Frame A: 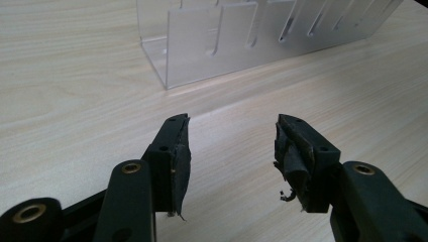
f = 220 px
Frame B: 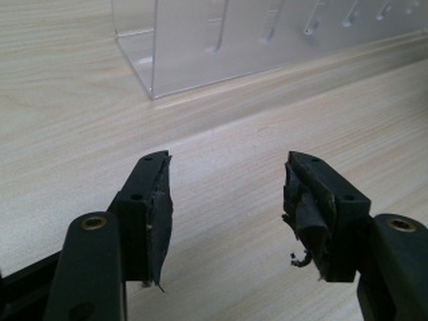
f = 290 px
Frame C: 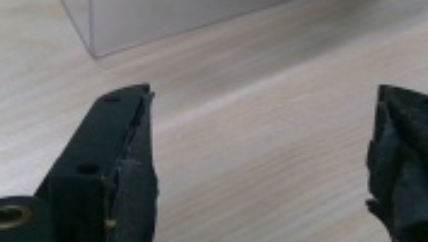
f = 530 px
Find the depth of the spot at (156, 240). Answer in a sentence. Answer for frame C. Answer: The z-distance from the camera to the spot at (156, 240) is 15.7 cm.
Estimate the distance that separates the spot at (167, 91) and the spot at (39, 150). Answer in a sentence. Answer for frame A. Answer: A string stretched from the spot at (167, 91) to the spot at (39, 150) would measure 9.5 cm.
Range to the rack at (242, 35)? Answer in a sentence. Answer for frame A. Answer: In camera coordinates, the rack at (242, 35) has a depth of 17.0 cm.
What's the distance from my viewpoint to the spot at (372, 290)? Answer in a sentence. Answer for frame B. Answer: The range from the camera to the spot at (372, 290) is 6.9 cm.
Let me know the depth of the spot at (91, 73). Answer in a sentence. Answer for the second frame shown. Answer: As far as I can tell, the spot at (91, 73) is 17.9 cm from the camera.
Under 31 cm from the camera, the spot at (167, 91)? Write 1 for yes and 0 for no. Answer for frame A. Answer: 1
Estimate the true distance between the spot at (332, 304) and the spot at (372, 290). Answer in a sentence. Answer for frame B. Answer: The direct distance between the spot at (332, 304) and the spot at (372, 290) works out to 7.4 cm.
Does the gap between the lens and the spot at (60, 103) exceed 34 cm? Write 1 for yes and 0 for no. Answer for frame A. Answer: 0
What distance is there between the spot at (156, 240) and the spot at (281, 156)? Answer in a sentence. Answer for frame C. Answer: distance from the spot at (156, 240) to the spot at (281, 156) is roughly 5.2 cm
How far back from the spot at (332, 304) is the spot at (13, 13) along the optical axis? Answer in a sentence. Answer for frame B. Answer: Relative to the spot at (332, 304), the spot at (13, 13) is further back by 6.3 cm.
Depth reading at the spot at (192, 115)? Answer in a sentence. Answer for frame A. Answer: The spot at (192, 115) lies at roughly 17.3 cm from the camera.
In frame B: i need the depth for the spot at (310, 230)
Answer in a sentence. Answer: Seen from the camera, the spot at (310, 230) lies at a depth of 8.1 cm.
